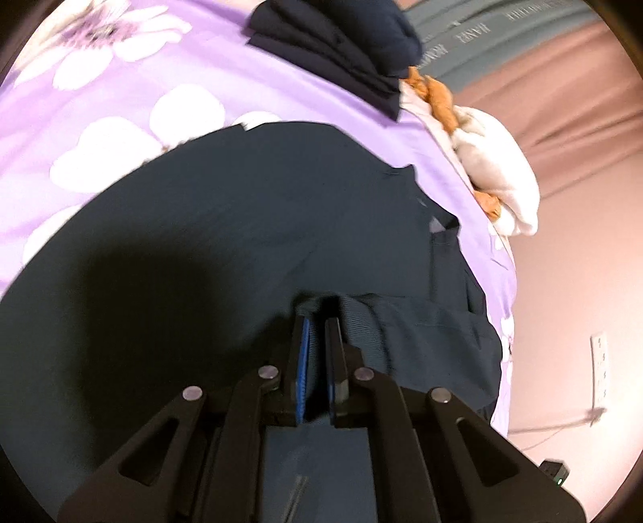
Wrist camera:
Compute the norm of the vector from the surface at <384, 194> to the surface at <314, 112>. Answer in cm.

13.9 centimeters

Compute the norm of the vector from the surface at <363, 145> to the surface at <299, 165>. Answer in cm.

15.6 centimeters

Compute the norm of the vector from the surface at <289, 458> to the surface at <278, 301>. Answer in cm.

10.6 centimeters

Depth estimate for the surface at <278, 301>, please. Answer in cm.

15.8 centimeters

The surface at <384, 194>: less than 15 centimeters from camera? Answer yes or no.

No

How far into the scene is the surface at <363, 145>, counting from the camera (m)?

0.325 meters

